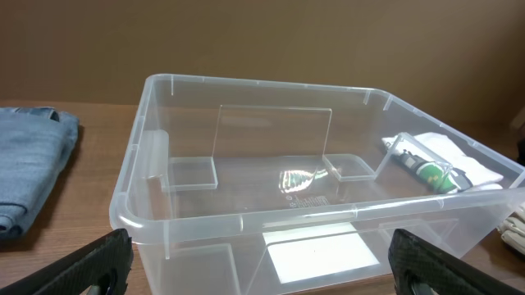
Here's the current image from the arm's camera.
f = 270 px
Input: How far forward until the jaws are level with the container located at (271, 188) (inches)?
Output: 10.3 in.
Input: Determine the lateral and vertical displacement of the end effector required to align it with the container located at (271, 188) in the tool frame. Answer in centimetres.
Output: Right: 1.1 cm, then down: 15.6 cm.
